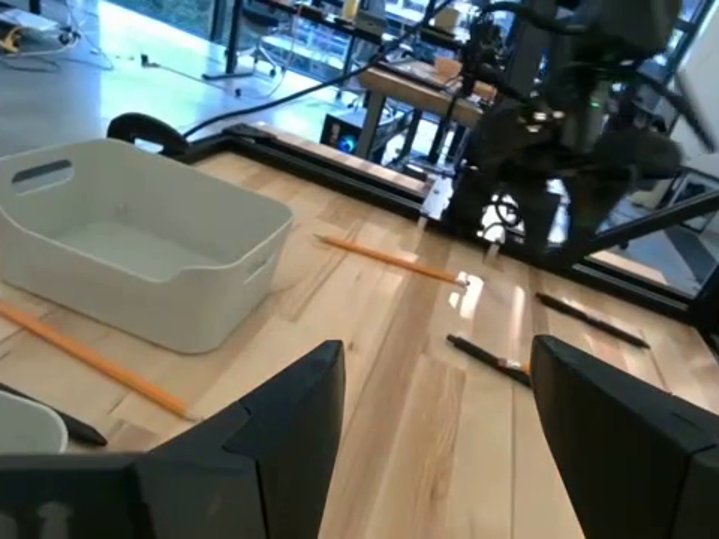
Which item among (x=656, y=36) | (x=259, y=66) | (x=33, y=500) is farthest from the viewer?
(x=259, y=66)

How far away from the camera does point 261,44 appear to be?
4.541 meters

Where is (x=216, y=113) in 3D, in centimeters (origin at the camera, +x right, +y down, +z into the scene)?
(-101.3, -111.6, 353.9)

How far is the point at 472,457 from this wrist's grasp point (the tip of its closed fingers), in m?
0.269

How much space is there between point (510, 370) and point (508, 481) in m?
0.123

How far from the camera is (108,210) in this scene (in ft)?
1.486

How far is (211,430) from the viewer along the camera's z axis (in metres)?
0.066

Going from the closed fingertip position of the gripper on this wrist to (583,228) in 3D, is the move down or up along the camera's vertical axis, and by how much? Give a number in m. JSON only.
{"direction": "up", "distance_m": 0.054}

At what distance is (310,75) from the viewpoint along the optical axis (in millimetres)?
4506

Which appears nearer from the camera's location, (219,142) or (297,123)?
(219,142)

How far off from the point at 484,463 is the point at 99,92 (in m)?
3.666

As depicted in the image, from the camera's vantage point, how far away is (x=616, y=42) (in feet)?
1.066

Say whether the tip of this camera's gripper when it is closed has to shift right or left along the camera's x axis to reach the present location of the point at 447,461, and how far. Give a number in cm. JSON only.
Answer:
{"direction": "right", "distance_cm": 4.4}

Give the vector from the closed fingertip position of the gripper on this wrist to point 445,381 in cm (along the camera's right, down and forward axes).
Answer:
(5.6, 7.4, 29.9)

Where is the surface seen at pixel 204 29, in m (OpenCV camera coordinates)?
(-1.452, -2.265, 4.676)

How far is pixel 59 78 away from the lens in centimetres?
328.4

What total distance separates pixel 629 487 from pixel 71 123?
10.628ft

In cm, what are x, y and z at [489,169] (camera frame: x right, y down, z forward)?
(12.0, -9.2, 44.4)

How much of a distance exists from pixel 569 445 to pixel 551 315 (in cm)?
51.2

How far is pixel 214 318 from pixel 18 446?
0.147 m

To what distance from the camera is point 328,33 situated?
14.002 feet

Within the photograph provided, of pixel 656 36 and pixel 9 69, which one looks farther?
pixel 9 69

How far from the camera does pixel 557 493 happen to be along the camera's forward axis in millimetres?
332

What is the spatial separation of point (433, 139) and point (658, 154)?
2949mm

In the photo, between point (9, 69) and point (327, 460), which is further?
point (9, 69)

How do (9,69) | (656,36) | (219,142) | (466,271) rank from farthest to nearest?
1. (9,69)
2. (219,142)
3. (466,271)
4. (656,36)

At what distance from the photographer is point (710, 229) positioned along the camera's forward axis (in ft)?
13.265
